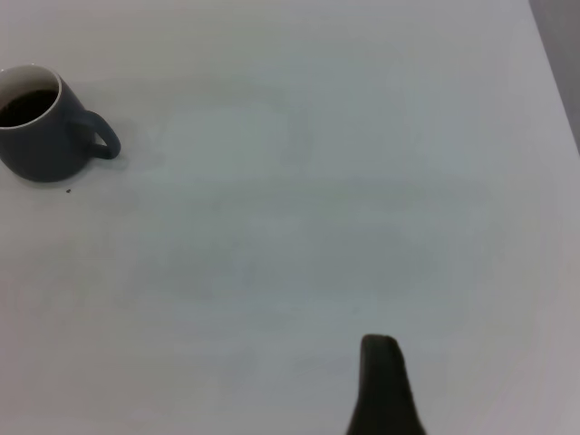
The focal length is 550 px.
depth check: pixel column 111, row 99 vs pixel column 63, row 89, which is farther
pixel column 111, row 99
camera to pixel column 369, row 278 distance pls
Answer in centimeters.
50.9 cm
Could you tell me how far apart pixel column 48, row 332 and pixel column 369, row 278 really are? Answer in centimeters.
28.9 cm
